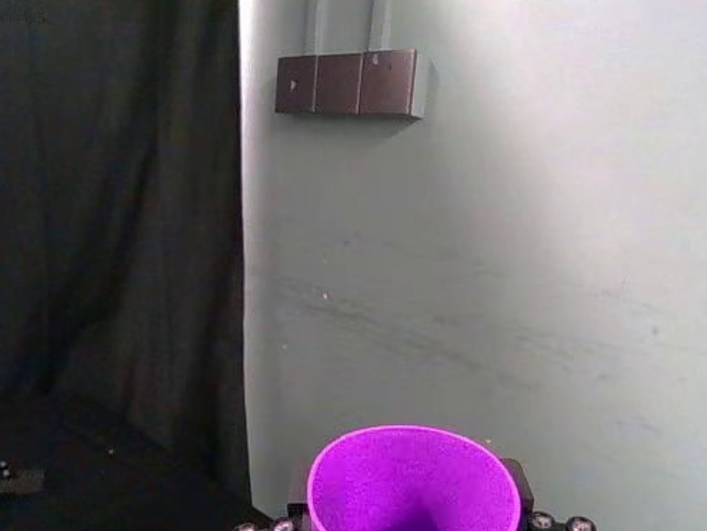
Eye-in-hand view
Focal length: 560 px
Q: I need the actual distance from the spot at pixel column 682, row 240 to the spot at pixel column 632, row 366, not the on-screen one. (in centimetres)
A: 15.6 cm
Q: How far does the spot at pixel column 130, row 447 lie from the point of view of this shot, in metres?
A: 0.756 m
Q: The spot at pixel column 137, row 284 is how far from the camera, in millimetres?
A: 957 mm
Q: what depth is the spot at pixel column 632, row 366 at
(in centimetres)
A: 65.1 cm
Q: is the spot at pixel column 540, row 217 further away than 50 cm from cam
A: yes
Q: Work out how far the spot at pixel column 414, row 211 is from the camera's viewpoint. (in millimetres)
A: 823 mm
